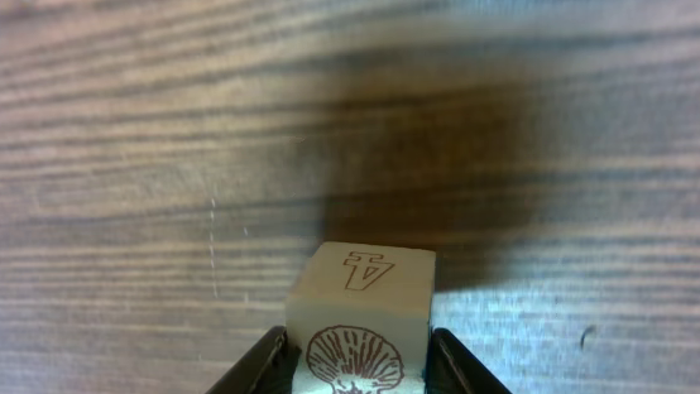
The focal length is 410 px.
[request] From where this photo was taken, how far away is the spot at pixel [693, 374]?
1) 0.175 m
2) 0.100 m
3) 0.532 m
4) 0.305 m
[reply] 2
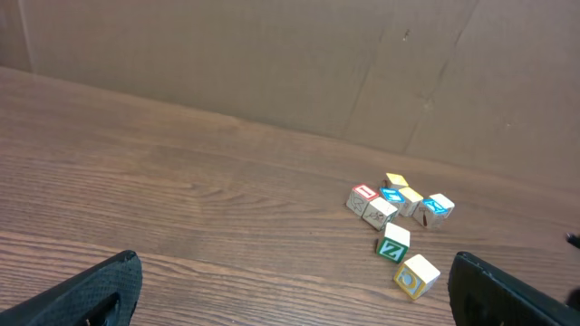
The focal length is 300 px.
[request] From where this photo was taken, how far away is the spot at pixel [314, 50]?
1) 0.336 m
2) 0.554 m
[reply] 2
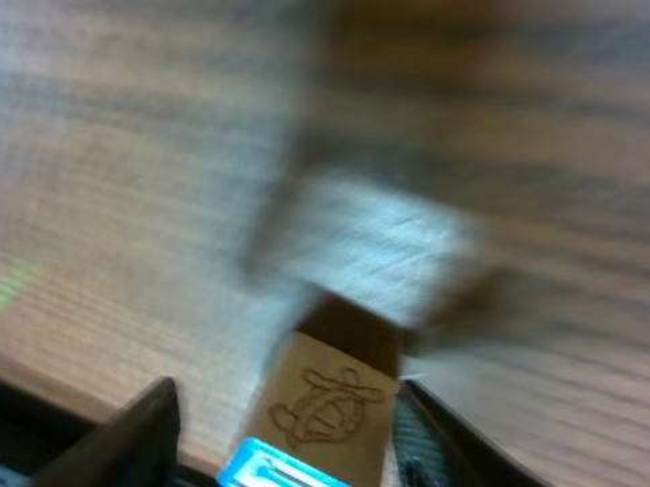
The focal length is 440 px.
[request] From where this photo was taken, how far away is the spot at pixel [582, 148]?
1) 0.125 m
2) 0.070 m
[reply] 2
